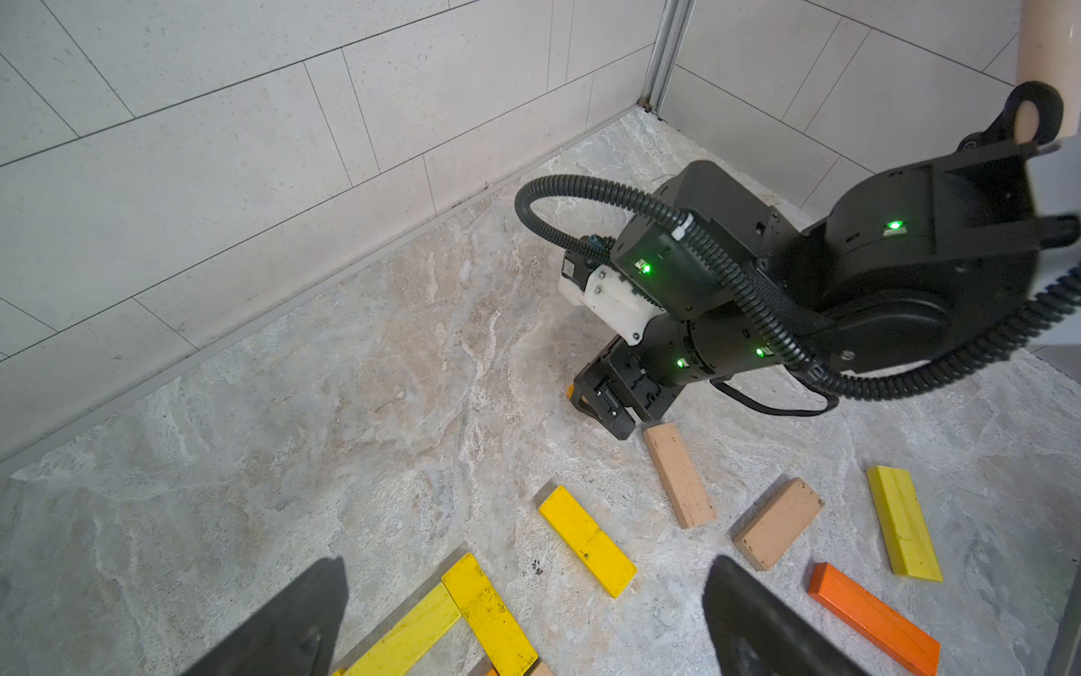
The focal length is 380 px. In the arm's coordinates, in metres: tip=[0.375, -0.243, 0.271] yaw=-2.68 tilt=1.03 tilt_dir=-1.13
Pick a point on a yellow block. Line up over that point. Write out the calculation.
Yellow block: pixel (576, 526)
Where the gripper would land: (514, 595)
Gap right in the picture ≈ 0.052 m
Gap up in the picture ≈ 0.047 m
Picture right, in the arm's axes = (cos(yaw), sin(yaw)) = (cos(-2.68), sin(-2.68)) = (-0.895, -0.445)
Picture up, in the arm's axes = (-sin(yaw), cos(yaw)) = (0.445, -0.895)
Move = gap right × picture right + gap up × picture up = 0.052 × (-0.895, -0.445) + 0.047 × (0.445, -0.895) = (-0.026, -0.065) m
Target = tip + move = (0.375, -0.243) + (-0.026, -0.065) = (0.349, -0.308) m
Distance to move = √((-0.026)² + (-0.065)²) = 0.070 m
Lined up before moving (within 0.02 m)? 0.070 ≥ 0.02, so no
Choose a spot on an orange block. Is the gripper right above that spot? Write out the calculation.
Orange block: pixel (850, 601)
Where the gripper would land: (514, 595)
Gap right in the picture ≈ 0.282 m
Gap up in the picture ≈ -0.004 m
Picture right, in the arm's axes = (cos(yaw), sin(yaw)) = (cos(-2.68), sin(-2.68)) = (-0.895, -0.445)
Picture up, in the arm's axes = (-sin(yaw), cos(yaw)) = (0.445, -0.895)
Move = gap right × picture right + gap up × picture up = 0.282 × (-0.895, -0.445) + (-0.004) × (0.445, -0.895) = (-0.254, -0.122) m
Target = tip + move = (0.375, -0.243) + (-0.254, -0.122) = (0.121, -0.365) m
Distance to move = √((-0.254)² + (-0.122)²) = 0.282 m
Lined up (within 0.02 m)? 0.282 ≥ 0.02, so no
